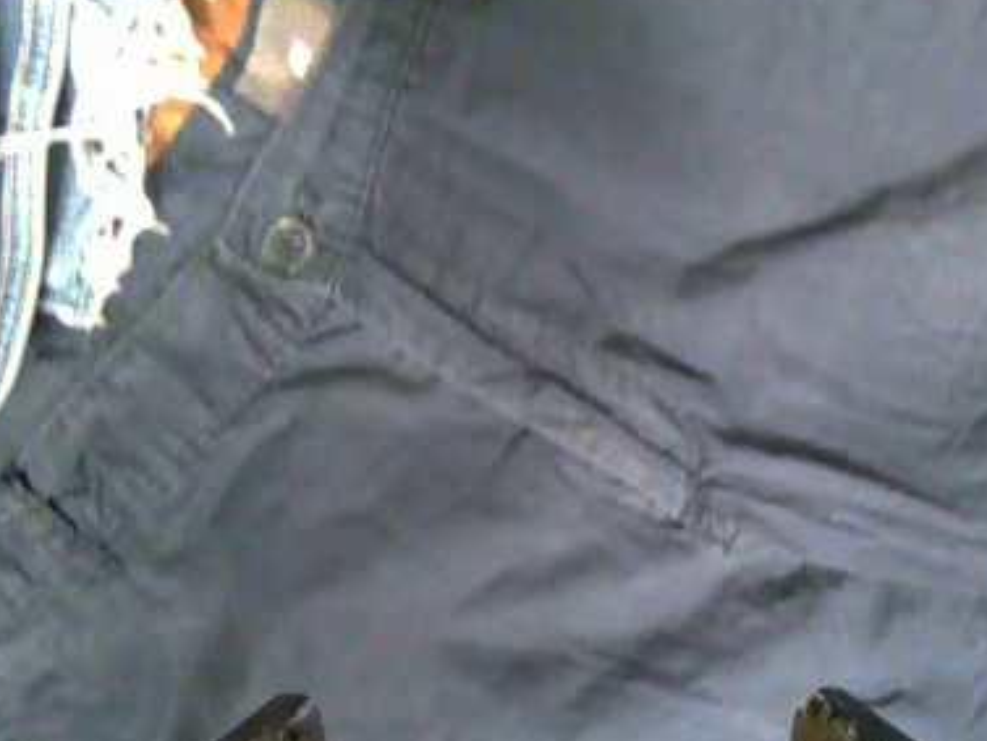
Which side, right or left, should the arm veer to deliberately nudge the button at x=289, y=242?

left

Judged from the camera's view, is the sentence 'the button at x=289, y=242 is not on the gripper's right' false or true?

true

